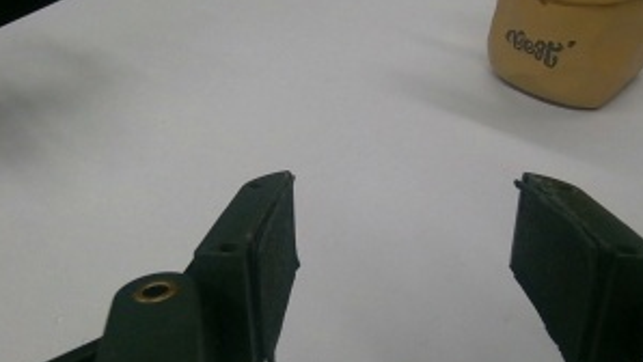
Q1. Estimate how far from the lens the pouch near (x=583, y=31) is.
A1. 20.5 cm or so.

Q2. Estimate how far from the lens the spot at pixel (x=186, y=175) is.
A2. 27.3 cm or so.

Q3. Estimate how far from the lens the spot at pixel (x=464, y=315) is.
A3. 17.4 cm or so.

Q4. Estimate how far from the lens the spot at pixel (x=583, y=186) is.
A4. 20.2 cm or so.

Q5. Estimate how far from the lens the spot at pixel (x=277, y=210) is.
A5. 9.0 cm or so.

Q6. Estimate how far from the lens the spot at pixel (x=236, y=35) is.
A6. 38.4 cm or so.

